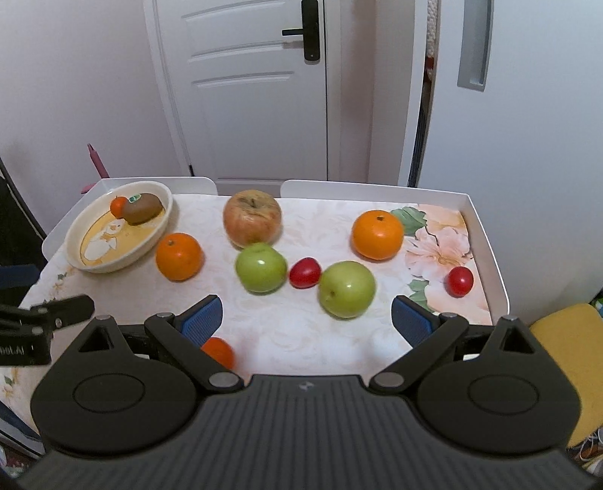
**Quick sanity check: the big orange @ 179,256 more than 60cm out from the camera? Write 1 for yes and 0 for no.**
0

**is the spot at 179,258 nearer to camera compared to the spot at 360,75
Write 1 for yes and 0 for no.**
1

**Work out which of the green apple @ 261,268 and the bowl @ 81,241 is closer to the camera.**
green apple

**how far behind the red tomato @ 304,272, depth-wise, is the kiwi @ 143,208? [cm] Number only.**
8.1

**Next, the distance between the big apple @ 251,218 and the green apple @ 261,268. [cm] Number only.**
6.3

